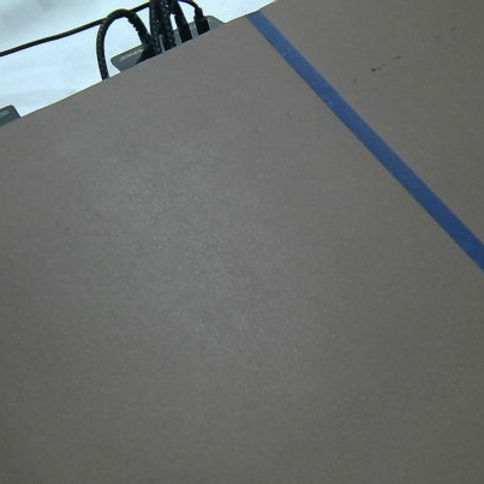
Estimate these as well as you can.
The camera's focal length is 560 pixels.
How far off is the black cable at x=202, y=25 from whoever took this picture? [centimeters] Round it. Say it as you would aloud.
Thirty-eight centimetres.
